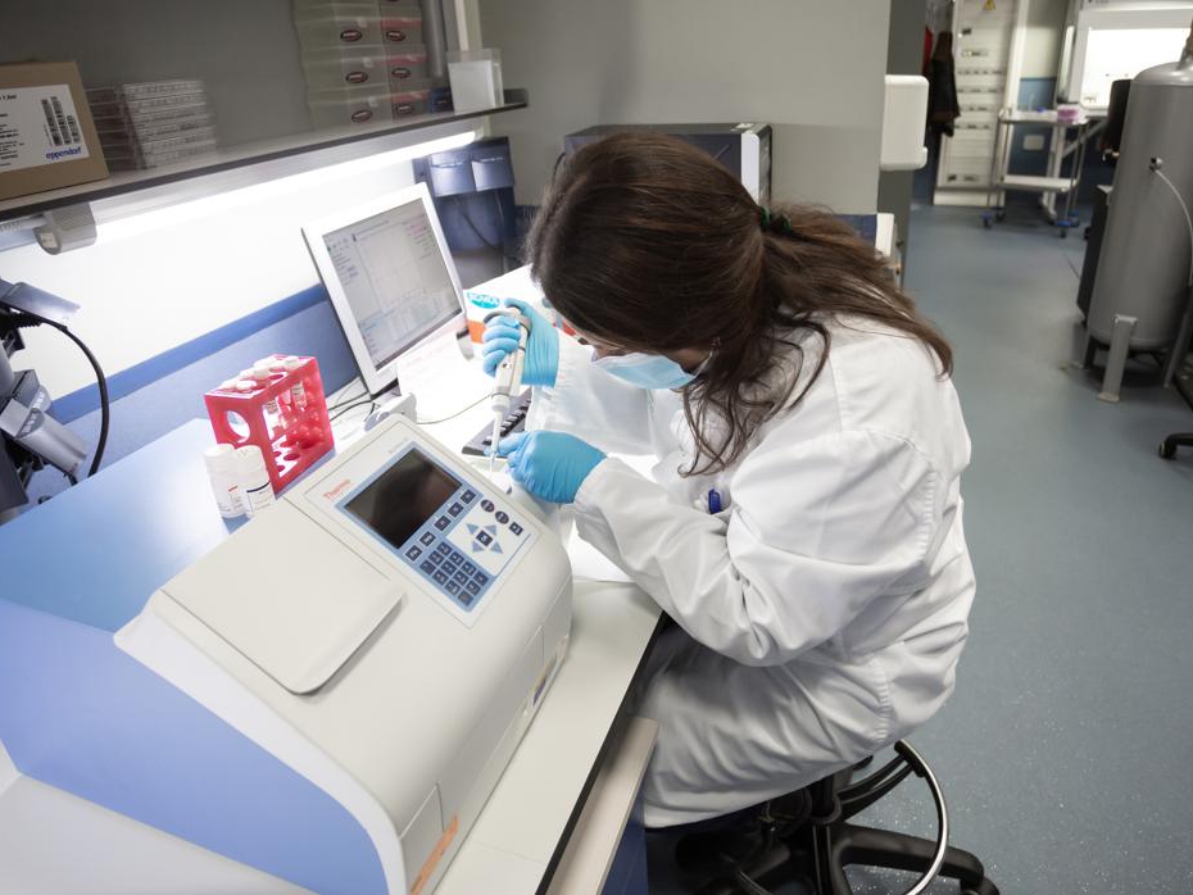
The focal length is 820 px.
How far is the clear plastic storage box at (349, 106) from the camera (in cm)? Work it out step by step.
Edge pixels: (307, 110), (390, 100)
True size ≈ 17.3 cm
Size in pixels = sqrt((390 - 307)^2 + (110 - 100)^2) = 84 px
Distance from the camera = focal length * true size / size in pixels = 820 * 17.3 / 84 = 168.9 cm
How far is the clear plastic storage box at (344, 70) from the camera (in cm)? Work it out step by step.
Edge pixels: (302, 70), (387, 63)
True size ≈ 17.6 cm
Size in pixels = sqrt((387 - 302)^2 + (70 - 63)^2) = 85 px
Distance from the camera = focal length * true size / size in pixels = 820 * 17.6 / 85 = 169.8 cm
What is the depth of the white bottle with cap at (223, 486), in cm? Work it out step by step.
Edge pixels: (216, 444), (231, 519)
True size ≈ 8.6 cm
Size in pixels = sqrt((231 - 216)^2 + (519 - 444)^2) = 76 px
Distance from the camera = focal length * true size / size in pixels = 820 * 8.6 / 76 = 92.8 cm
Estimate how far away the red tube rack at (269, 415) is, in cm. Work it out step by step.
Edge pixels: (216, 443), (322, 379)
True size ≈ 15.9 cm
Size in pixels = sqrt((322 - 216)^2 + (443 - 379)^2) = 124 px
Distance from the camera = focal length * true size / size in pixels = 820 * 15.9 / 124 = 105.1 cm
